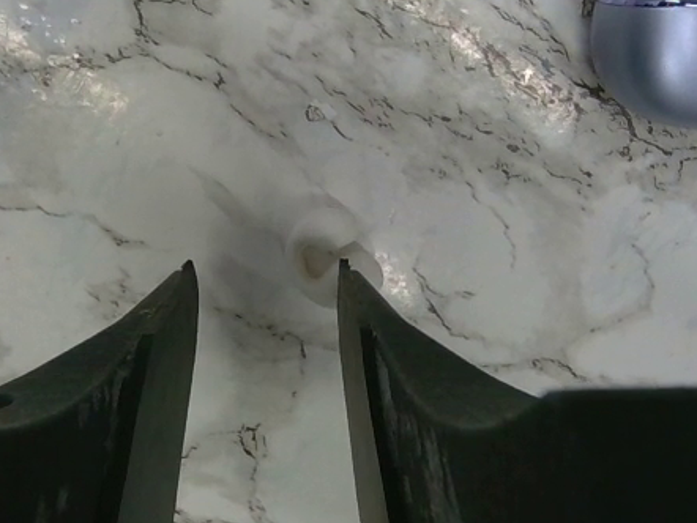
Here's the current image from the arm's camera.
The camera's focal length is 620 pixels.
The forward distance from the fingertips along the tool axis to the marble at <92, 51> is 4.0 centimetres.
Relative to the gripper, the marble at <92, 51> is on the left.
